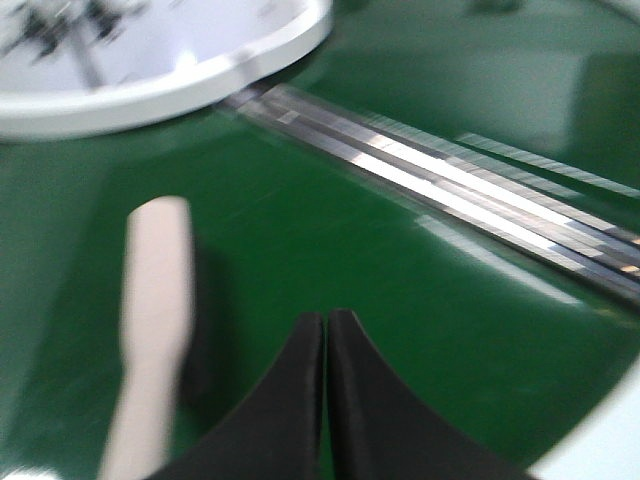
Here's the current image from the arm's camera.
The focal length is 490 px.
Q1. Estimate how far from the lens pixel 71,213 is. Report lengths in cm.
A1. About 45.4cm.

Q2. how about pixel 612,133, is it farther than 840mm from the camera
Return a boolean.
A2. False

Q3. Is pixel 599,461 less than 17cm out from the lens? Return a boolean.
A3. False

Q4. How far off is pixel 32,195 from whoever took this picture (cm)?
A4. About 47.8cm.

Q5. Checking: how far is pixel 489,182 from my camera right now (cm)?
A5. About 46.5cm.

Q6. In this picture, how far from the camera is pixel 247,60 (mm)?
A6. About 618mm.

